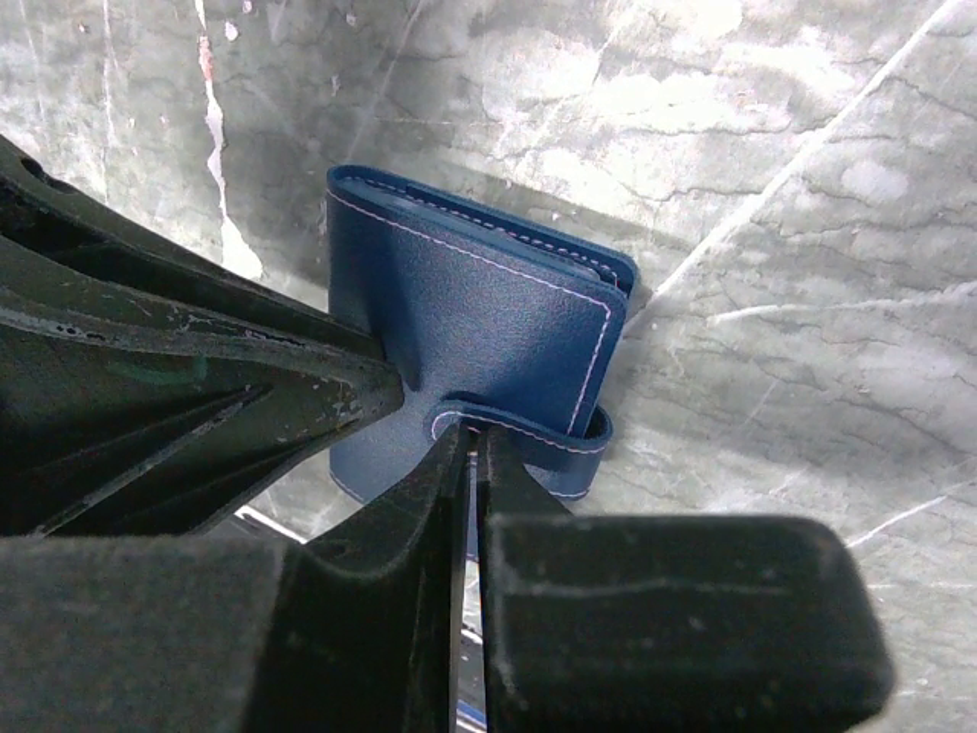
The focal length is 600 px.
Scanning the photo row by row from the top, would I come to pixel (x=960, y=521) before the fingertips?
No.
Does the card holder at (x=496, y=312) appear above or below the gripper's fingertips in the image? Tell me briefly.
The card holder at (x=496, y=312) appears above the gripper's fingertips in the image.
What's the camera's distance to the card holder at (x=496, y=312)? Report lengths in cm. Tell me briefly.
Somewhere near 13.1 centimeters.
